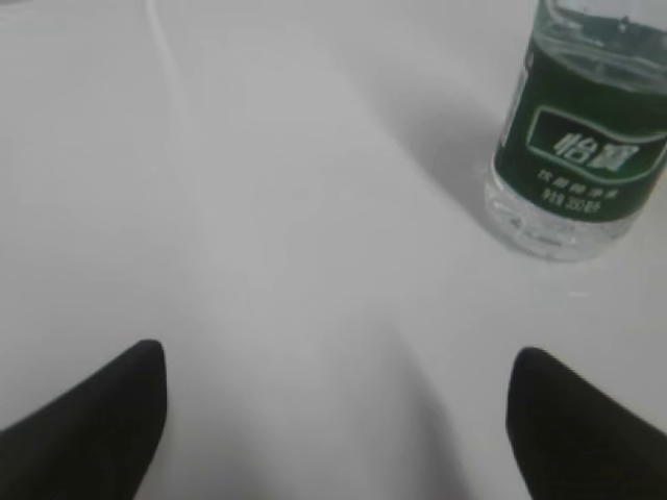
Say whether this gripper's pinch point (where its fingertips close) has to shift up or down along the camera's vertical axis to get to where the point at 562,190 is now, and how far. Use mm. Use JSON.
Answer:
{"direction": "up", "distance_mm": 47}

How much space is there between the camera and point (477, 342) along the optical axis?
0.553 ft

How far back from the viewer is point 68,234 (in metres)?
0.184

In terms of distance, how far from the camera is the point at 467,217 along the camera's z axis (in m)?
0.210

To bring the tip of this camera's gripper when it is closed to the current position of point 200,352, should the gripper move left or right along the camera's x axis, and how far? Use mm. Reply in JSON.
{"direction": "left", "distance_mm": 44}

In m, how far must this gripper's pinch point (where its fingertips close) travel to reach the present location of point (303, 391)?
0.036

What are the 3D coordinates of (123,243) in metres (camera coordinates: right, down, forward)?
(-0.076, 0.003, 0.184)

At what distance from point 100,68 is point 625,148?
0.239 m

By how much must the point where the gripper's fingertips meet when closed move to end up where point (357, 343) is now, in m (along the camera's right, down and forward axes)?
(0.005, 0.002, 0.045)

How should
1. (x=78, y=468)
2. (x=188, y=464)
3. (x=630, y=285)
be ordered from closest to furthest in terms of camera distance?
(x=78, y=468), (x=188, y=464), (x=630, y=285)

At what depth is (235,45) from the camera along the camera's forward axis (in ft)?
0.965

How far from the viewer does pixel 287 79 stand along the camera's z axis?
274 millimetres

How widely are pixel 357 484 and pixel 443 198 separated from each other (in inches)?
4.85

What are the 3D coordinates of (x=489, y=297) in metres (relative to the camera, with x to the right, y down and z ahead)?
(0.054, 0.022, 0.182)

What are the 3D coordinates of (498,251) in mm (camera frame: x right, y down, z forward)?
(62, 6, 198)

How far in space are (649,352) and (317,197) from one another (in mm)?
130

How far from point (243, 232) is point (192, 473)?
0.287 feet

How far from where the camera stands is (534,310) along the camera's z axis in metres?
0.179

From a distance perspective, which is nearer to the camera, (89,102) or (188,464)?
(188,464)

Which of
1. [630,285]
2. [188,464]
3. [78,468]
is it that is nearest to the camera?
[78,468]

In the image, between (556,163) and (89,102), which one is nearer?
(556,163)

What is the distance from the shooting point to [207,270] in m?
0.179

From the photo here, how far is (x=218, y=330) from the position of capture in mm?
163

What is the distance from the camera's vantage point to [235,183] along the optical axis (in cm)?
21.3

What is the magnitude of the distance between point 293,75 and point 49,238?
152 millimetres

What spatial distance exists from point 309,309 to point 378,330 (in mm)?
24

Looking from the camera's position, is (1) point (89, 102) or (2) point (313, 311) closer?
(2) point (313, 311)
